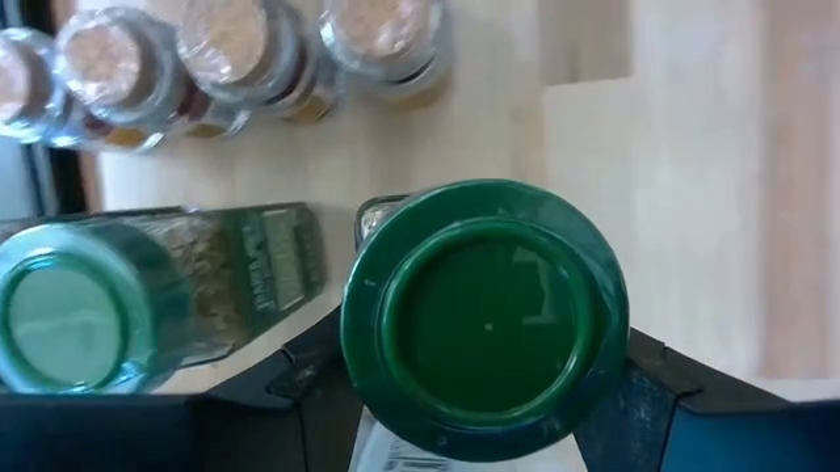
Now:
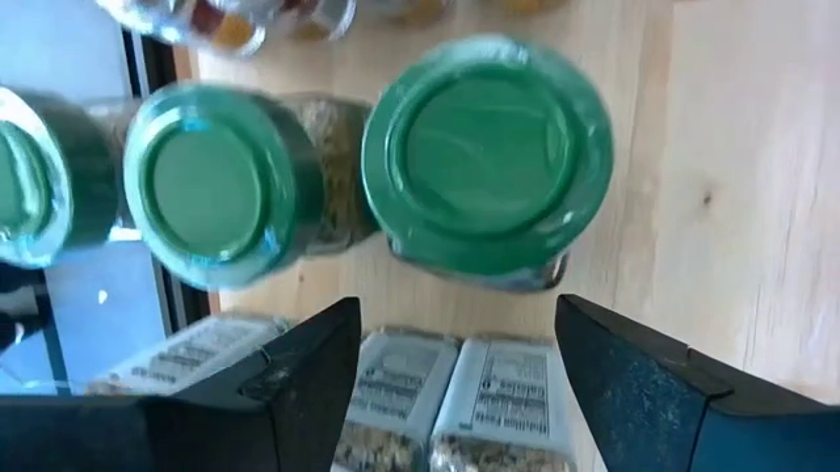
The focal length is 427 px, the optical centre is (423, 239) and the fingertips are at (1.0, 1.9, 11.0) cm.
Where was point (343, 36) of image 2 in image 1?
[237, 132]
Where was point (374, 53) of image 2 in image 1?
[269, 144]
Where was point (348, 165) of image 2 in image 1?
[226, 275]
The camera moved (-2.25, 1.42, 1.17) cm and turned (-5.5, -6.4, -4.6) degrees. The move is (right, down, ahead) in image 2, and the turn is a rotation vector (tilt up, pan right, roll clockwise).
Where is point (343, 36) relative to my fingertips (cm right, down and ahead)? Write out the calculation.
Match in image 1: (237, 132)
Lens distortion: small
Without the rotation = (237, 132) rotated by (5.5, 6.4, 4.6) degrees = (297, 80)
Shift in x = 297 - 343 = -46 px
Pixels from centre = 297 - 423 = -126 px
Depth = (focal length × move right - pixels from centre × move ahead) / shift = (427 × (-2.25) - (-126) × 1.17) / (-46) = (-960.75 - (-147.42)) / (-46) = -813.33 / (-46) = 17.7 cm
Right of the camera = (x - centre x) × depth / focal length = (343 - 423) × 17.7 / 427 = -3.3 cm
Down from the camera = (y - centre y) × depth / focal length = (36 - 239) × 17.7 / 427 = -8.4 cm
From the fingertips = (right, down, depth) - fingertips = (-3.3, -8.4, 17.7) - (1.0, 1.9, 11.0) = (-4.3, -10.3, 6.7) cm
Between the fingers? no
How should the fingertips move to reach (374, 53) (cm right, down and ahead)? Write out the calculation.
Match in image 1: (269, 144)
Lens distortion: small
Without the rotation = (269, 144) rotated by (5.5, 6.4, 4.6) degrees = (327, 94)
Shift in x = 327 - 374 = -47 px
Pixels from centre = 327 - 423 = -96 px
Depth = (focal length × move right - pixels from centre × move ahead) / shift = (427 × (-2.25) - (-96) × 1.17) / (-47) = (-960.75 - (-112.32)) / (-47) = -848.43 / (-47) = 18.1 cm
Right of the camera = (x - centre x) × depth / focal length = (374 - 423) × 18.1 / 427 = -2.1 cm
Down from the camera = (y - centre y) × depth / focal length = (53 - 239) × 18.1 / 427 = -7.9 cm
From the fingertips = (right, down, depth) - fingertips = (-2.1, -7.9, 18.1) - (1.0, 1.9, 11.0) = (-3.1, -9.8, 7.1) cm
Between the fingers? no
